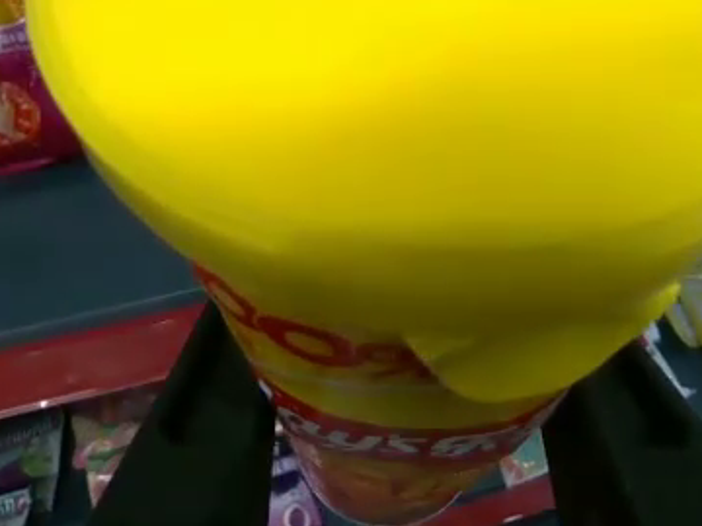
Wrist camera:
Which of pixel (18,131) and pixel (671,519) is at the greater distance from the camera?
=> pixel (18,131)
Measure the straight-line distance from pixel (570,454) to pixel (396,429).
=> 0.033 meters
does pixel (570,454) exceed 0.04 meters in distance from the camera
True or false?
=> true
